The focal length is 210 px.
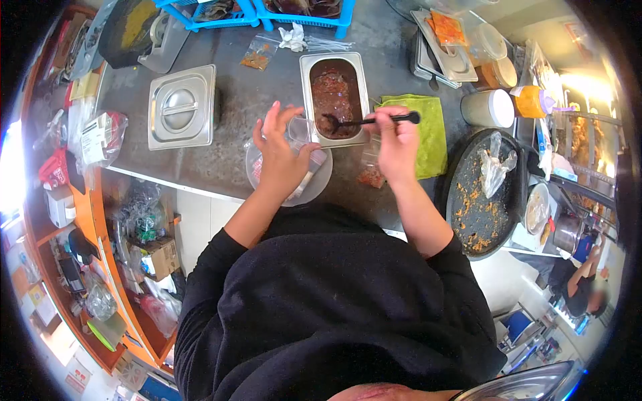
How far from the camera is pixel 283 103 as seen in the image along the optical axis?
0.416 meters

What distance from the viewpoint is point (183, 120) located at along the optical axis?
1.099ft

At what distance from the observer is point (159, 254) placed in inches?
41.85

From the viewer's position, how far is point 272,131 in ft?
0.878

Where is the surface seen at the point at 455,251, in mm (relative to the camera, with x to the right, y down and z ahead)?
(251, 95, 302)

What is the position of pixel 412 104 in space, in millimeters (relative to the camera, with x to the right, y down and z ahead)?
(220, -217, 401)

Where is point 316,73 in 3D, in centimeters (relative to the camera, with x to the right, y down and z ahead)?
(0.0, -26.8, 38.4)

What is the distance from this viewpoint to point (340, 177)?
466 mm

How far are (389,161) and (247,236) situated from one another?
24.5cm

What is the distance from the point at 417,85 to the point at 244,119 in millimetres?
420

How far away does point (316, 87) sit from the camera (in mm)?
393

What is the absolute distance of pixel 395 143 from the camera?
27.4 cm

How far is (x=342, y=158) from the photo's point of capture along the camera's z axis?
45.5 centimetres

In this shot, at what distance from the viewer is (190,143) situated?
0.347m

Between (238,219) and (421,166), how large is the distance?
16.26 inches
